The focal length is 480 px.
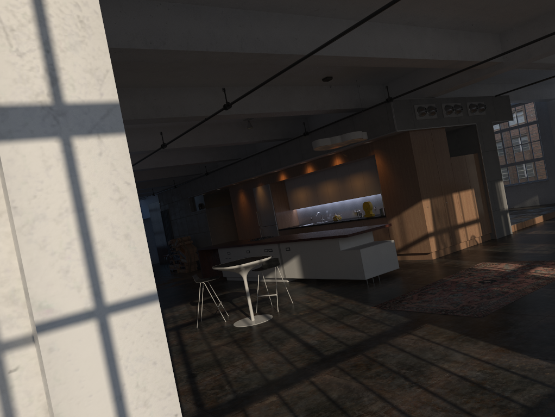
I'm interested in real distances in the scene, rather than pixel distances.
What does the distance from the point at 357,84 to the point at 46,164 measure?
373 inches

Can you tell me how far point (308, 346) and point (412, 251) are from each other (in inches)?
210

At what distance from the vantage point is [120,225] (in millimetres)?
1737

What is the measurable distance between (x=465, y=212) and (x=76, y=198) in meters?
10.2

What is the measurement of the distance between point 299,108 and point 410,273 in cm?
386

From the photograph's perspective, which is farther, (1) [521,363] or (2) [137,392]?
(1) [521,363]

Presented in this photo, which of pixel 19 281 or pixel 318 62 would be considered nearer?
pixel 19 281

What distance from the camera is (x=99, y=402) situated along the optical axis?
1.64 meters

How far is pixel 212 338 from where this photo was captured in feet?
22.5

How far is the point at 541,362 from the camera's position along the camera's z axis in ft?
12.5

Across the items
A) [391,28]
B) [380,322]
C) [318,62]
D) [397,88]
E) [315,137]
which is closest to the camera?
[380,322]

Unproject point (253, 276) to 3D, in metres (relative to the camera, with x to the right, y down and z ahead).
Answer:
(-0.58, 1.67, 11.82)

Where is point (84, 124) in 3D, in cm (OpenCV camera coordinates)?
(-67, -29, 171)

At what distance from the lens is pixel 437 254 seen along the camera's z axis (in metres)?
9.99

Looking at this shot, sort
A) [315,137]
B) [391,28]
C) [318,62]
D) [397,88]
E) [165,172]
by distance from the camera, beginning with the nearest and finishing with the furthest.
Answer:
[318,62]
[391,28]
[397,88]
[315,137]
[165,172]

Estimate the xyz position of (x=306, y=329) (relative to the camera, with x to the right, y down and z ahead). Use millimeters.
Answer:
(380, 1607, 6339)

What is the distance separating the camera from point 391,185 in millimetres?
10435

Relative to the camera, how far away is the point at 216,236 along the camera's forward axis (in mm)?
17368

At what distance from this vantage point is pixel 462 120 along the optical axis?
10.7m

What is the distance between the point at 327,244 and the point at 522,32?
506cm

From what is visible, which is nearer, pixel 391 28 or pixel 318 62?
pixel 318 62

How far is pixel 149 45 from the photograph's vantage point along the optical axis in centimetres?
495

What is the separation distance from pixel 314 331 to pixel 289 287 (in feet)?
12.5
